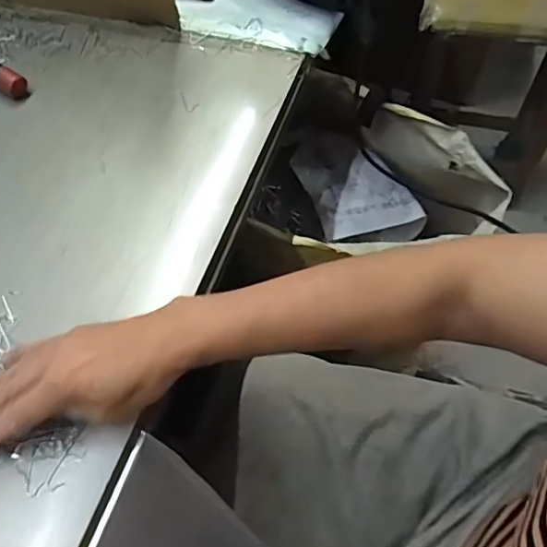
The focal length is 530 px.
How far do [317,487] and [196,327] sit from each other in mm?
241

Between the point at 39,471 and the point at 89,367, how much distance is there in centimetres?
9.4

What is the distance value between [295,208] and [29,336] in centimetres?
41.5

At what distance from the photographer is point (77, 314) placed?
44.3cm

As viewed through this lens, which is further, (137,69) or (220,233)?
(137,69)

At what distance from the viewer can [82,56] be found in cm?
59.2

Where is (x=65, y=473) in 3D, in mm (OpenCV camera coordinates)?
(-144, 137, 366)

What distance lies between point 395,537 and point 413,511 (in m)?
0.029

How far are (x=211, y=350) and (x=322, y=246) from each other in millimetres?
271

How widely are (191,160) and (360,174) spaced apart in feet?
1.030

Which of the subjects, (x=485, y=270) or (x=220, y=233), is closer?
(x=485, y=270)

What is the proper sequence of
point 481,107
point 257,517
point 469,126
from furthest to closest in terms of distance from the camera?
point 481,107 → point 469,126 → point 257,517

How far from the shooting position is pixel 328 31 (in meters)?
0.628

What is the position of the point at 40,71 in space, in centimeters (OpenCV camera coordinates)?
(-27.5, -23.8, 57.9)

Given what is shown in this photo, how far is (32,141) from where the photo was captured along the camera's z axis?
1.719ft

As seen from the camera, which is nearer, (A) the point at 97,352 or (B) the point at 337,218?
(A) the point at 97,352

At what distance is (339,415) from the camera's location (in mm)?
509

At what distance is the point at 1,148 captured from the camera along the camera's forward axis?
1.695ft

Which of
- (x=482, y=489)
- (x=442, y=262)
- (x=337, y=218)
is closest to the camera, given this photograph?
(x=442, y=262)

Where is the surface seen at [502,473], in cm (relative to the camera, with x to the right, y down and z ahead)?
(18.6, 16.3, 47.9)

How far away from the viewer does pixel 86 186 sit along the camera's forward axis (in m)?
0.497

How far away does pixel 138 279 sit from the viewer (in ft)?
1.516

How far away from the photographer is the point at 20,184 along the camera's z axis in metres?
0.496
